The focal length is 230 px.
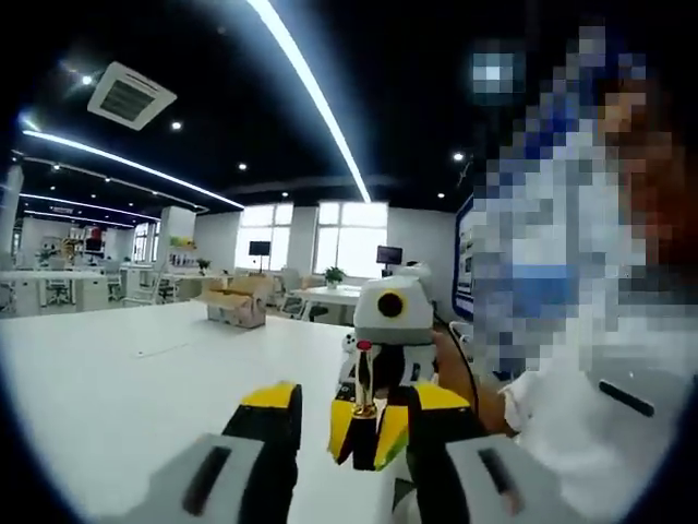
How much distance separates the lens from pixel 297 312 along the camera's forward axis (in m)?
2.648

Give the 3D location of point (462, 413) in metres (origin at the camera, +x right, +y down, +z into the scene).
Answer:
(0.043, 0.055, 0.072)

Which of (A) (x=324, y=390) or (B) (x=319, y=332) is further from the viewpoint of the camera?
(B) (x=319, y=332)

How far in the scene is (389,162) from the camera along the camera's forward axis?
3517 mm

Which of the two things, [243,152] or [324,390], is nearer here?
[324,390]

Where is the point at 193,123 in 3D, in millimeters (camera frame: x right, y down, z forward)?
(-2262, -2134, 2104)

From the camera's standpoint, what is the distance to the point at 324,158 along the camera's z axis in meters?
3.550

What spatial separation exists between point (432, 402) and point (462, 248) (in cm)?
438.8

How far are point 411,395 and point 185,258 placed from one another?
4933 mm

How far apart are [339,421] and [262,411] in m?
0.073

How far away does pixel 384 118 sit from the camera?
7.974 ft

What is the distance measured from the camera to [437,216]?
470.2 centimetres

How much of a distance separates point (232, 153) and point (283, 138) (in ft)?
3.395

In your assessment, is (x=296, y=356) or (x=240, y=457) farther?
(x=296, y=356)

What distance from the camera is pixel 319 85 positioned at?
1.514 m

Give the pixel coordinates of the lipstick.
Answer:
(363,382)

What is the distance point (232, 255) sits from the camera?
5.317 m

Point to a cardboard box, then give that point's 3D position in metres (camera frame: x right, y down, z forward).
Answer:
(242, 302), at (-0.397, 0.097, 0.748)

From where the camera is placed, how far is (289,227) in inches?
206.85
